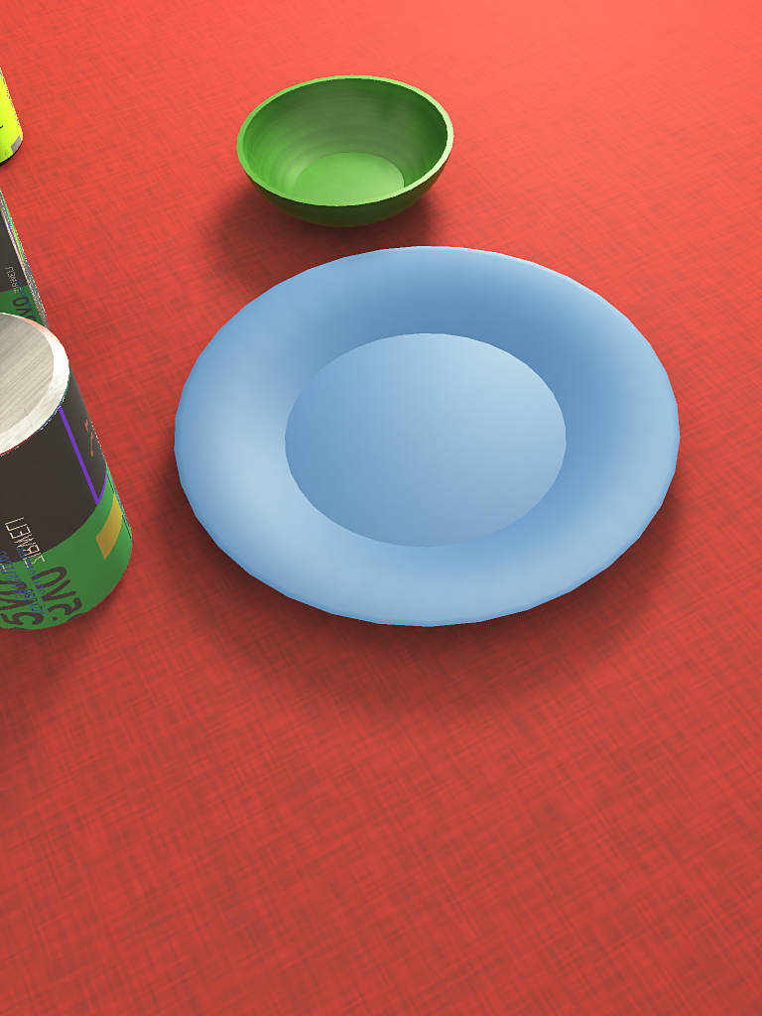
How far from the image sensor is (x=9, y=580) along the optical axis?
424 millimetres

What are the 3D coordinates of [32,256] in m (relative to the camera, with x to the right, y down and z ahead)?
(-0.183, -0.132, 0.597)

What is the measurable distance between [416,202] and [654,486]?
0.231m

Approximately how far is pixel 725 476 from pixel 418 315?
163mm

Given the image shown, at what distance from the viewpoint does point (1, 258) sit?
47.1 cm

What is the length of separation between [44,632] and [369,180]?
12.09 inches

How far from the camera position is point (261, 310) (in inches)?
21.26

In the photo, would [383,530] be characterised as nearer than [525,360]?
Yes

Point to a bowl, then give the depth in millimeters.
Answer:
(345, 149), 633 millimeters

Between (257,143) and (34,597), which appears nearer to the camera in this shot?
(34,597)

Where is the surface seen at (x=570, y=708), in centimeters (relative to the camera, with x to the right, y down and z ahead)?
(7.1, 7.5, 42.6)

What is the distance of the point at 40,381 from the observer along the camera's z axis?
0.388 meters

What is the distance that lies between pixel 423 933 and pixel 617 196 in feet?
1.305

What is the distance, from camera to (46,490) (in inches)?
15.69

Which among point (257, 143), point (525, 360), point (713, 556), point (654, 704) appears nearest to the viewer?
point (654, 704)

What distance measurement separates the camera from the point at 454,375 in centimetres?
52.7

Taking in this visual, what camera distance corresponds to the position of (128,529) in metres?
0.471

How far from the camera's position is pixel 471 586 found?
1.460 ft
